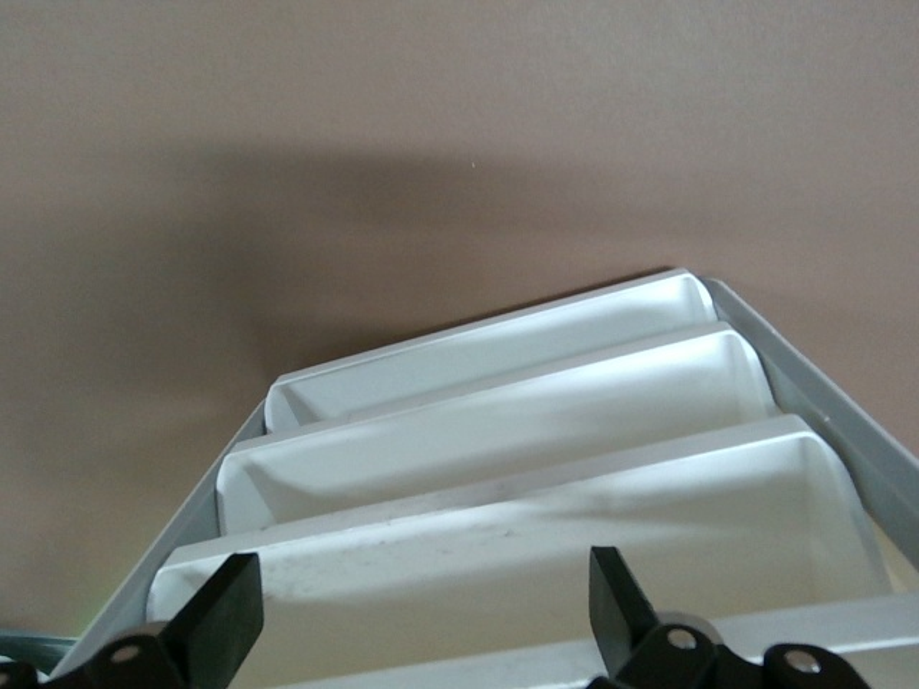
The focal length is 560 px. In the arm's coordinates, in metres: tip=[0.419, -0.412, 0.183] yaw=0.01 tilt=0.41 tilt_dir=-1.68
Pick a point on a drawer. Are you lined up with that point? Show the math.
Drawer: at (503, 523)
Where the gripper would land: (461, 307)
Gap right in the image ~ 0.023 m
Gap up in the image ~ -0.018 m
Image right, in the arm's axes = (cos(yaw), sin(yaw)) = (cos(0.01), sin(0.01)) = (1.000, 0.010)
Image up, in the arm's axes = (-sin(yaw), cos(yaw)) = (-0.010, 1.000)
Move = gap right * image right + gap up * image up = 0.023 * (1.000, 0.010) + (-0.018) * (-0.010, 1.000) = (0.023, -0.018) m
New position = tip + move = (0.419, -0.412) + (0.023, -0.018) = (0.442, -0.430) m
Distance to move = sqrt(0.023**2 + (-0.018)**2) = 0.029 m
Lined up (within 0.02 m)? 0.029 >= 0.02, so no
